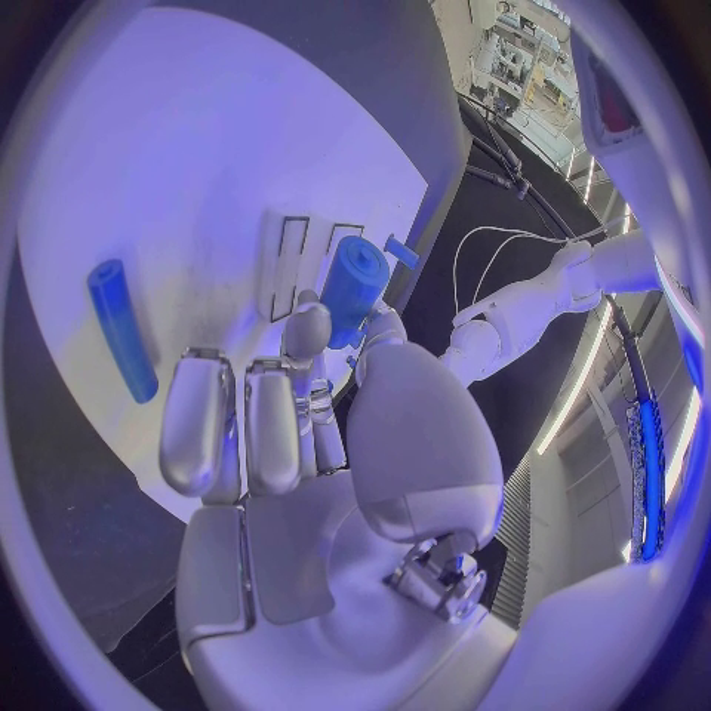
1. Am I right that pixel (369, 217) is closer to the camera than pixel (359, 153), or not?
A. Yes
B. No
B.
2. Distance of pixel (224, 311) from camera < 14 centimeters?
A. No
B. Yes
B.
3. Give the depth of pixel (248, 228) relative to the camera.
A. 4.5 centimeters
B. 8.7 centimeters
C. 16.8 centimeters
B.
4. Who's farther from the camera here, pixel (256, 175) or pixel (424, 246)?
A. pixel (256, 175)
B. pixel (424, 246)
B.
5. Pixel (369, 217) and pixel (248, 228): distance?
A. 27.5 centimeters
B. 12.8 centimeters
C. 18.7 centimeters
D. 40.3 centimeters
B.
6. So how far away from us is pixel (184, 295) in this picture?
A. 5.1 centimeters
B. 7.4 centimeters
B.
